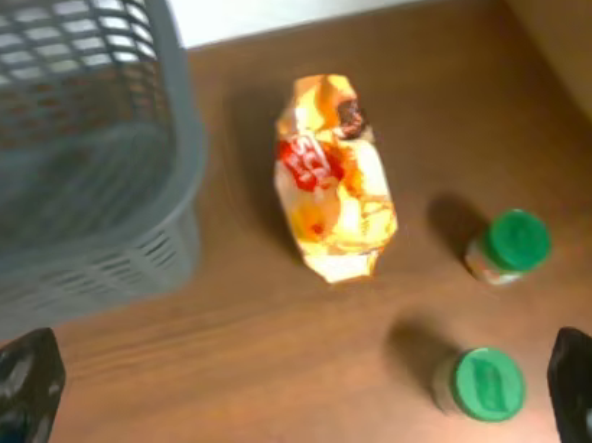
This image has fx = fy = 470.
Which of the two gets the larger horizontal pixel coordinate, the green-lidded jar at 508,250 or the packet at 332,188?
the green-lidded jar
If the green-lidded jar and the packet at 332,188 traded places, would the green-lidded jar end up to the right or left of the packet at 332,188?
left
